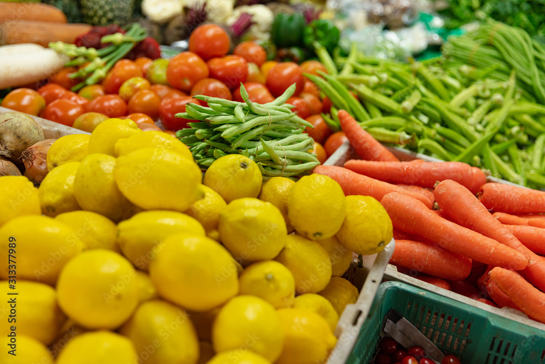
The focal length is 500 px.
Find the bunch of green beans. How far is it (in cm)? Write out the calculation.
Pixel: (250, 134)
Endpoints: (176, 115), (312, 146)
Size in the image = √((312 - 176)² + (146 - 115)²) = 139 px
Physical size ≈ 16.9 cm
Distance = focal length · physical size / size in the image = 500 · 16.9 / 139 = 60.8 cm
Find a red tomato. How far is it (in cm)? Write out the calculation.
Pixel: (186, 71)
Endpoints: (167, 80), (204, 62)
Size in the image = √((204 - 167)² + (80 - 62)²) = 41 px
Physical size ≈ 6.8 cm
Distance = focal length · physical size / size in the image = 500 · 6.8 / 41 = 82.9 cm
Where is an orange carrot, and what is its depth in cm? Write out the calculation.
Pixel: (448, 232)
Endpoints: (380, 202), (524, 267)
Size in the image = √((524 - 380)² + (267 - 202)²) = 158 px
Physical size ≈ 18.2 cm
Distance = focal length · physical size / size in the image = 500 · 18.2 / 158 = 57.6 cm
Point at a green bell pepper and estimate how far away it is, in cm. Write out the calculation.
Pixel: (321, 34)
Endpoints: (303, 33), (340, 36)
Size in the image = √((340 - 303)² + (36 - 33)²) = 37 px
Physical size ≈ 8.4 cm
Distance = focal length · physical size / size in the image = 500 · 8.4 / 37 = 113.5 cm
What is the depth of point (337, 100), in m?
0.89
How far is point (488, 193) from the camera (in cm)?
65.1
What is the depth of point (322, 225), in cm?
43.1
